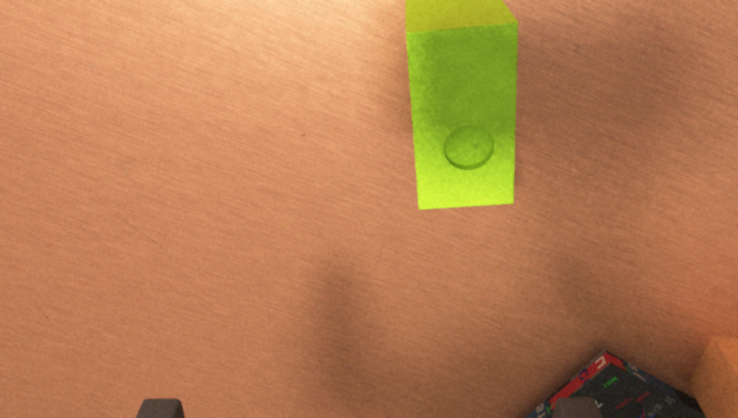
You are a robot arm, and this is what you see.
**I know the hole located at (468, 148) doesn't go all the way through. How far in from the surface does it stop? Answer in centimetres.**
About 0.4 cm

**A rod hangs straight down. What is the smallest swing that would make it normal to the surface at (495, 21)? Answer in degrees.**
About 88°

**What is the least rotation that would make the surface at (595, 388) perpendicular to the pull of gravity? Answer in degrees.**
About 0°

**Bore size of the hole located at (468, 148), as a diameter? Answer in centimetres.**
About 1.8 cm

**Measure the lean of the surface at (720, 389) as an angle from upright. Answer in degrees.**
About 0°

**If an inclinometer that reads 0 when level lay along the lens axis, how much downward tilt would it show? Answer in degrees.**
About 59°

